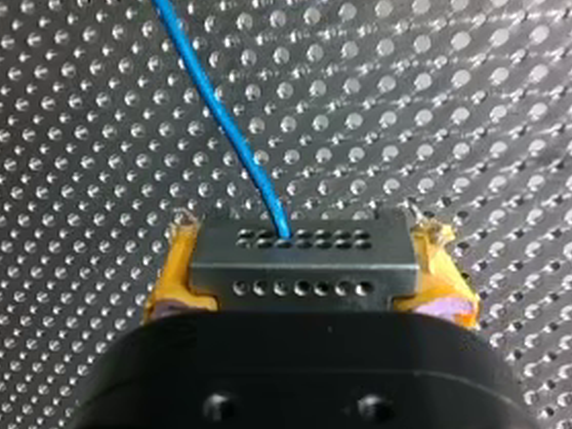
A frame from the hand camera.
- the connector @ x=300, y=243 depth from viewpoint: 12.0 cm.
- lens-to-spot at pixel x=115, y=157 distance: 40.5 cm.
- the spot at pixel x=493, y=230 z-depth: 35.5 cm.
- camera-to-spot at pixel x=87, y=113 distance: 40.0 cm.
- distance between the spot at pixel x=87, y=113 and the spot at pixel x=562, y=308: 31.7 cm.
- distance between the spot at pixel x=3, y=228 and the connector @ x=300, y=243: 38.2 cm.
- camera-to-spot at pixel x=1, y=163 distance: 43.0 cm.
